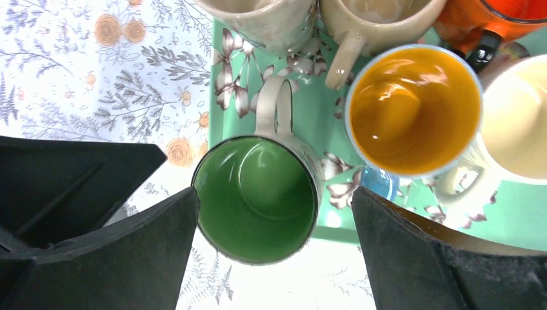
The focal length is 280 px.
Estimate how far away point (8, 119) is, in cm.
39.4
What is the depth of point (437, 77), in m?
0.202
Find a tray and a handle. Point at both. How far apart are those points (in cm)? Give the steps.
Tray: pixel (507, 222), depth ≈ 27.7 cm
Handle: pixel (352, 45), depth ≈ 21.5 cm
Offset across the image ≈ 23.0 cm
Depth offset = 27.7 − 21.5 = 6.2 cm
Straight-line distance = √(offset across the image² + depth offset²) = √(23.0² + 6.2²) = 23.8 cm
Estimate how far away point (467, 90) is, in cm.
17.7
